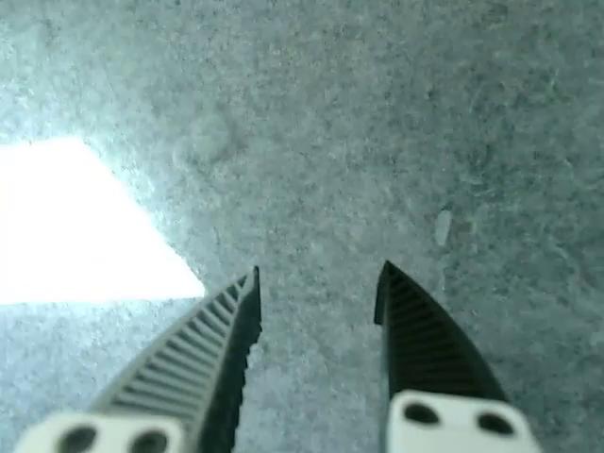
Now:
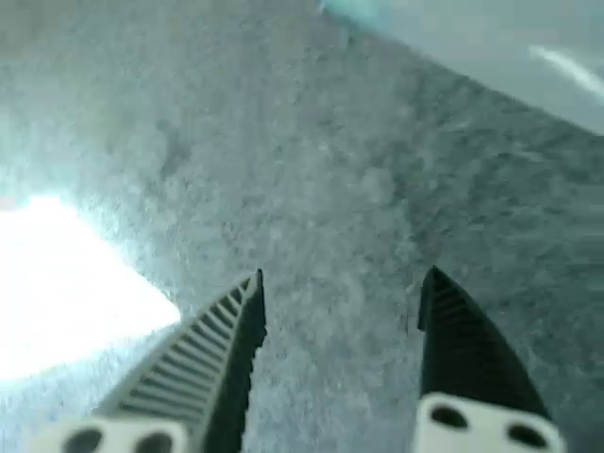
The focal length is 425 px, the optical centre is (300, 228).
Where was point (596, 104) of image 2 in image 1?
out of view
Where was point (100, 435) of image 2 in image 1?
on the gripper
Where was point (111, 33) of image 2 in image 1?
out of view
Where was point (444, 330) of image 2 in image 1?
on the gripper
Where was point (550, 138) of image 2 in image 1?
[578, 245]
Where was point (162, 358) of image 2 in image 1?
on the gripper
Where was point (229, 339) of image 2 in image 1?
on the gripper
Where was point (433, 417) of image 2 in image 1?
on the gripper
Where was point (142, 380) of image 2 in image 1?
on the gripper
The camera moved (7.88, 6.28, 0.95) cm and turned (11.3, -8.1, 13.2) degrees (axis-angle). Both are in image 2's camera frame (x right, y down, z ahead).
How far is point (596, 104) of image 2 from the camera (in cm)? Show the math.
Match in image 1: out of view, so can't triangulate
Depth ≈ 21.7 cm
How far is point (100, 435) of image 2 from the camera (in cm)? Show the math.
Match in image 1: it moves with the camera, so can't triangulate
Depth ≈ 7.4 cm
